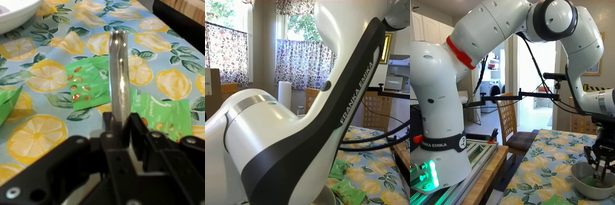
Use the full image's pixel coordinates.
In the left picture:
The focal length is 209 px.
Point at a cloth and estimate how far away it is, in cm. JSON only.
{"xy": [43, 108], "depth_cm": 31.6}
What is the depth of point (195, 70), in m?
0.395
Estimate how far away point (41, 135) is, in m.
0.282
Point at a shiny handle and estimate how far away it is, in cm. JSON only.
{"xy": [119, 76], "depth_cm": 16.3}
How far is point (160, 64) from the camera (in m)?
0.406
